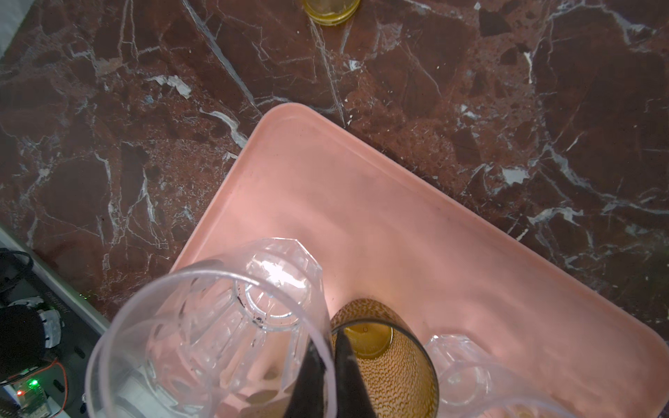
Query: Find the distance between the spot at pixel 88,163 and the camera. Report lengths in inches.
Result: About 10.3 inches
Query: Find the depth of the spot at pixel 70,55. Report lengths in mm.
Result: About 271 millimeters
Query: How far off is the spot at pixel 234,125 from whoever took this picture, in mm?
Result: About 242 millimeters
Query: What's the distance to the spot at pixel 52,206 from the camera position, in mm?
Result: About 266 millimeters
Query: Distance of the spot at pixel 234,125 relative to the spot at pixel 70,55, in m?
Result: About 0.220 meters
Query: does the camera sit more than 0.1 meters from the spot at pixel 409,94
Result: Yes
